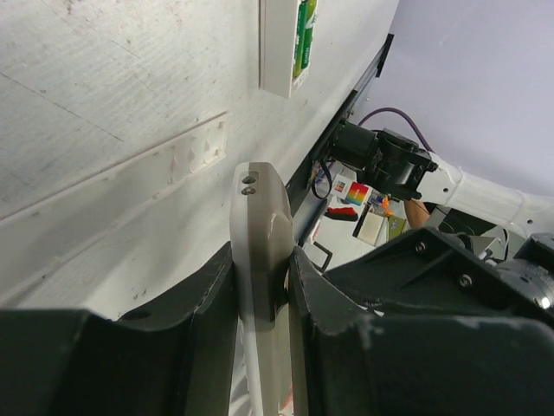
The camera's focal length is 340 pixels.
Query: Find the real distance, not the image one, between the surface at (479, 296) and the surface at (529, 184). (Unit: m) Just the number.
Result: 0.749
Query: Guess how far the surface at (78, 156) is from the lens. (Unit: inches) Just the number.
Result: 4.3
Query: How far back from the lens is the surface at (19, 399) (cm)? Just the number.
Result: 2.9
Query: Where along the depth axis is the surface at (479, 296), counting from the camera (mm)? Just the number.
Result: 177
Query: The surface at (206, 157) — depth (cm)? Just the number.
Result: 18.9
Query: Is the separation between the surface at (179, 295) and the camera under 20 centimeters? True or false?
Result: true
